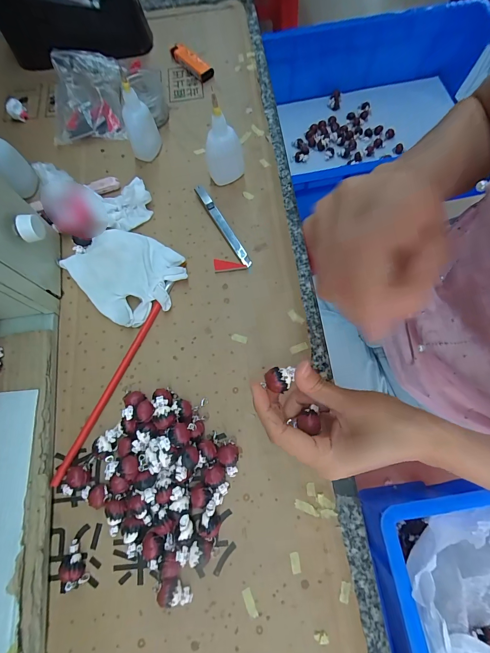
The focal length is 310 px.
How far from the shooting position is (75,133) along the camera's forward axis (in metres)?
0.435

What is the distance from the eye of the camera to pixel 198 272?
0.360 m

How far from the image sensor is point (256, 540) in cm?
27.4

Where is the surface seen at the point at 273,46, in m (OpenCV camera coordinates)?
(0.058, -0.582, 0.636)

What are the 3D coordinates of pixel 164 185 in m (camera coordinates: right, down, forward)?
(-0.105, -0.184, 0.398)

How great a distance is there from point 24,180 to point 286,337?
382mm

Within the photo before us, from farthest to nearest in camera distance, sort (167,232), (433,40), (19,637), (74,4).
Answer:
(433,40) → (74,4) → (167,232) → (19,637)

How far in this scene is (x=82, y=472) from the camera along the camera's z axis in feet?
0.933

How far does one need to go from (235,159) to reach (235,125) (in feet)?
0.271

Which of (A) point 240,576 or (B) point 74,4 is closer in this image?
(A) point 240,576

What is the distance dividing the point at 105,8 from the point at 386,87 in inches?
26.01

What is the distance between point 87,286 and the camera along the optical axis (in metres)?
0.350

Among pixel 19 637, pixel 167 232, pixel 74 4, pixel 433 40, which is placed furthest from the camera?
pixel 433 40

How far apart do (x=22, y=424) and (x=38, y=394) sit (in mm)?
29

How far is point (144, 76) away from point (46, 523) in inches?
21.17

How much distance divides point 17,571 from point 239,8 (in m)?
0.812

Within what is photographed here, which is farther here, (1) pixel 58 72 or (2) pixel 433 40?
(2) pixel 433 40

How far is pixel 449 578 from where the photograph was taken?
419 mm

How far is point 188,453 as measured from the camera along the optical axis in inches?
10.67

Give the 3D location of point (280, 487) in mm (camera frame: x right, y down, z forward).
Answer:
(34, 150, 286)

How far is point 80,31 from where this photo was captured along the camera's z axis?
0.495m

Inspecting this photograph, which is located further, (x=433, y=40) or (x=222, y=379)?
(x=433, y=40)

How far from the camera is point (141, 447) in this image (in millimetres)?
285
